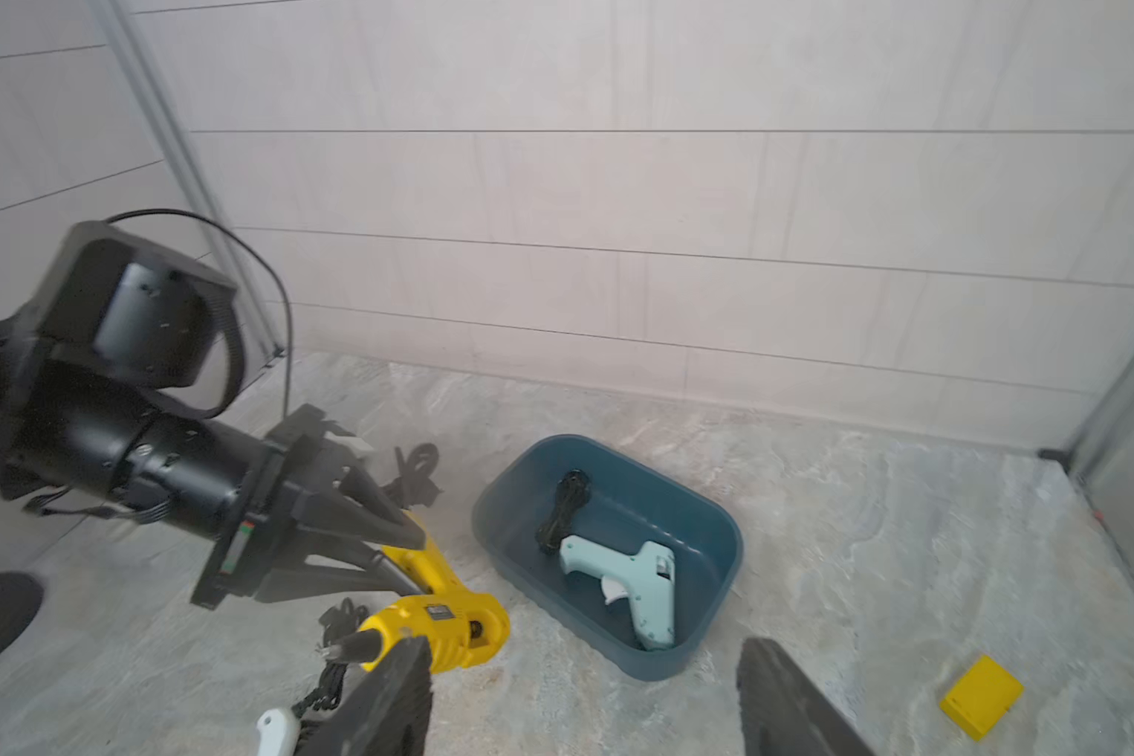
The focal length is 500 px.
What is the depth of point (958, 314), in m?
0.57
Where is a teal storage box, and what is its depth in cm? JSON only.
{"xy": [637, 509], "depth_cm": 56.0}
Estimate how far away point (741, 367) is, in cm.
67.4
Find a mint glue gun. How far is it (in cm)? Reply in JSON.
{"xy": [637, 577], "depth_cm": 47.3}
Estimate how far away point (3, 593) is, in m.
0.54
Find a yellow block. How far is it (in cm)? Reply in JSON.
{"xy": [984, 692], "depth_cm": 39.2}
